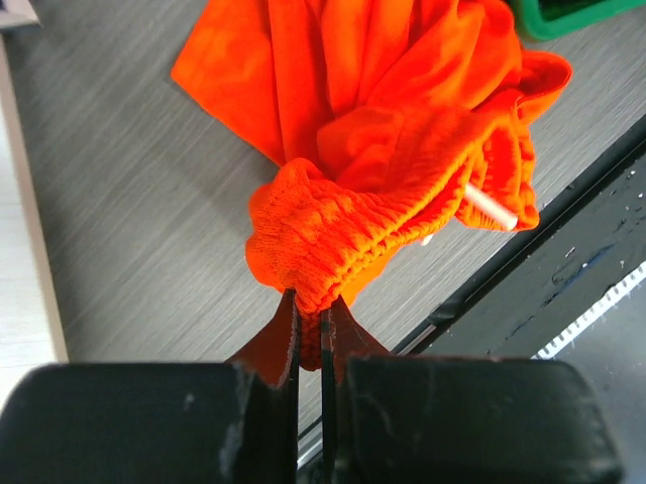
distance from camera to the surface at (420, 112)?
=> 0.202 meters.
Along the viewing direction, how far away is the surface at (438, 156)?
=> 0.176 meters.
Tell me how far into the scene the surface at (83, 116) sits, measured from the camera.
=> 0.270 meters.
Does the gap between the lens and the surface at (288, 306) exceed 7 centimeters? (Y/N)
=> Y.
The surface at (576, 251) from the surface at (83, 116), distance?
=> 0.450 meters.
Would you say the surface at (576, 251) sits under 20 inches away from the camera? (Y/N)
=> Y.
